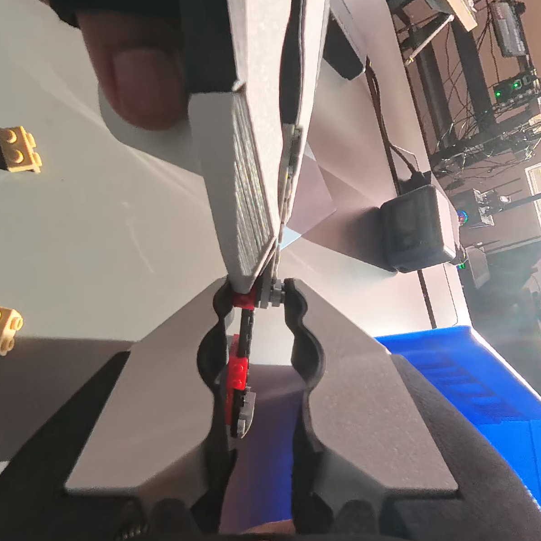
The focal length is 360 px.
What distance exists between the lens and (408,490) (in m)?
0.060

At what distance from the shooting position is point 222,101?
0.090m

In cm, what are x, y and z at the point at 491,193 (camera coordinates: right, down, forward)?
(157.6, -52.0, 271.0)

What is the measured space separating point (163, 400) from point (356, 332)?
0.182ft

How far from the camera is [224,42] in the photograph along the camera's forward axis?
0.083 m

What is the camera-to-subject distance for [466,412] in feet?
1.180

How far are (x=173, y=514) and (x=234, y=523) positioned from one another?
6.05 inches

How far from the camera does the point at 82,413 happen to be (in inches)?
2.87

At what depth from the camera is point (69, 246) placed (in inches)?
6.26

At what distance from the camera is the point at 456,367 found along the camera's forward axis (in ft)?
0.835

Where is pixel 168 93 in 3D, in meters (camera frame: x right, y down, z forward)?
(-0.026, -0.044, 0.098)

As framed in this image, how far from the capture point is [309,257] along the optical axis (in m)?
0.293

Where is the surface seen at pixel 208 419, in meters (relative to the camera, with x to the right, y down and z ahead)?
(-0.013, 0.031, 0.072)

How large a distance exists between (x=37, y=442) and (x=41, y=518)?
1.6 cm

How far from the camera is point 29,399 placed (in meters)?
0.130

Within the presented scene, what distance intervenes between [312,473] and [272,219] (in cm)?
7.2

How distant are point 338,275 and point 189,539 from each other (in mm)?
282
